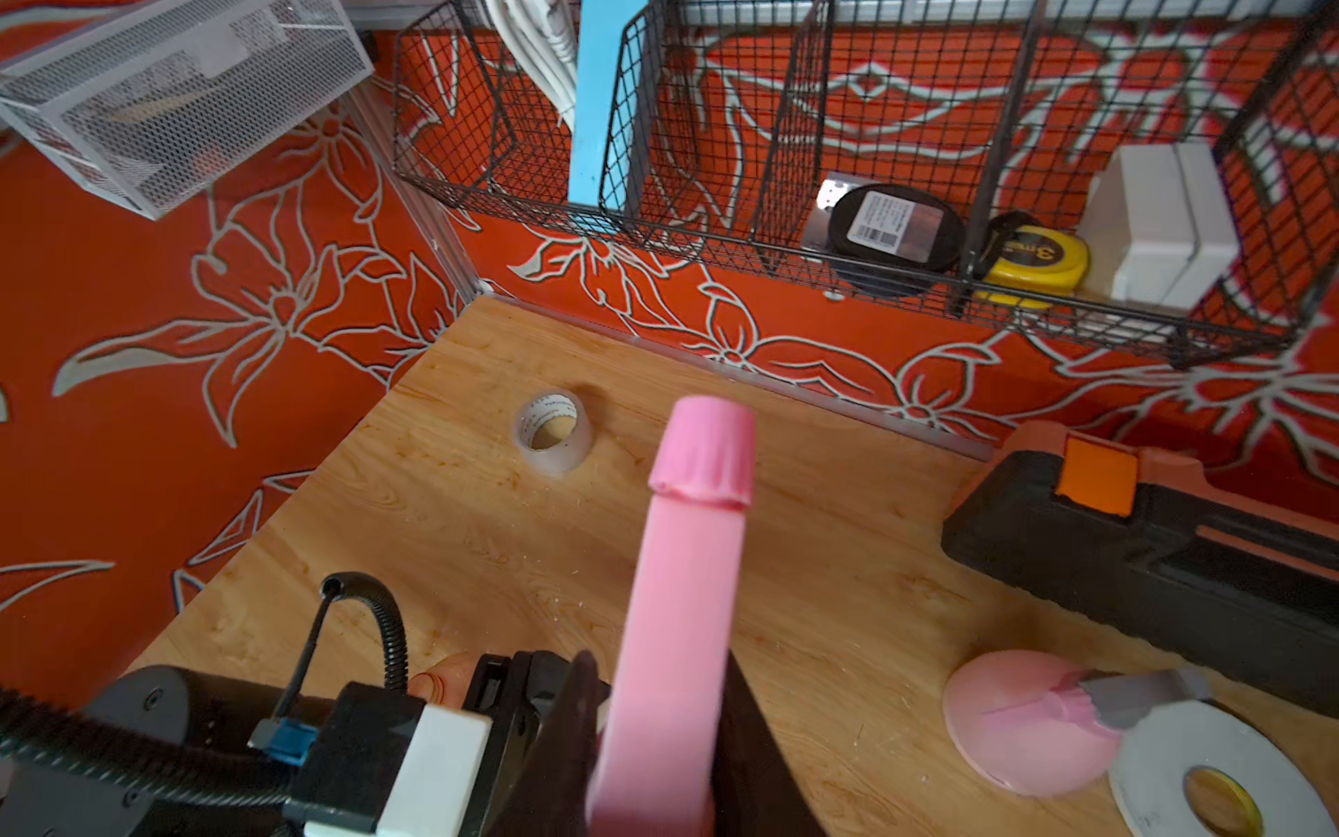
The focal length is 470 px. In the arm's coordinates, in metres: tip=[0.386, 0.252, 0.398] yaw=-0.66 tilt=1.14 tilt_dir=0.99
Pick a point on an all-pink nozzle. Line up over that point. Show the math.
All-pink nozzle: pixel (688, 580)
Where the gripper would land: (658, 675)
Gap right in the picture ~ 0.011 m
Gap up in the picture ~ 0.006 m
Picture right, in the arm's axes = (cos(yaw), sin(yaw)) = (cos(-0.66), sin(-0.66)) = (0.790, -0.613)
Picture up, in the arm's axes = (-sin(yaw), cos(yaw)) = (0.613, 0.790)
Move = gap right * picture right + gap up * picture up = 0.011 * (0.790, -0.613) + 0.006 * (0.613, 0.790) = (0.012, -0.002) m
Target = tip + move = (0.386, 0.252) + (0.012, -0.002) = (0.398, 0.250) m
Distance to move = sqrt(0.012**2 + (-0.002)**2) = 0.012 m
Lined up before moving (within 0.02 m)? 0.012 < 0.02, so yes
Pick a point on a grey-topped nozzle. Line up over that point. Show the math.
Grey-topped nozzle: pixel (1141, 688)
Where the gripper would land: (658, 675)
Gap right in the picture ~ 0.209 m
Gap up in the picture ~ 0.026 m (measured in the arm's xy plane; from this camera angle, the point appears below the landing spot)
Picture right, in the arm's axes = (cos(yaw), sin(yaw)) = (cos(-0.66), sin(-0.66)) = (0.790, -0.613)
Picture up, in the arm's axes = (-sin(yaw), cos(yaw)) = (0.613, 0.790)
Move = gap right * picture right + gap up * picture up = 0.209 * (0.790, -0.613) + 0.026 * (0.613, 0.790) = (0.181, -0.108) m
Target = tip + move = (0.386, 0.252) + (0.181, -0.108) = (0.567, 0.144) m
Distance to move = sqrt(0.181**2 + (-0.108)**2) = 0.211 m
Lined up before moving (within 0.02 m)? 0.211 >= 0.02, so no
